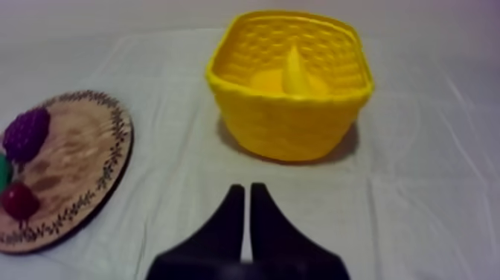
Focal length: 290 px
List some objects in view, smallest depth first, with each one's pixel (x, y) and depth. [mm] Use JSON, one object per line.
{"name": "red toy cherry", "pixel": [18, 200], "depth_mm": 252}
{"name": "yellow basket", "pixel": [282, 126], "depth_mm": 294}
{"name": "purple toy grapes", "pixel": [24, 138], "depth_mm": 319}
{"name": "round wooden board", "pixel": [86, 148], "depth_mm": 353}
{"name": "yellow toy banana", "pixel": [295, 79], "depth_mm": 429}

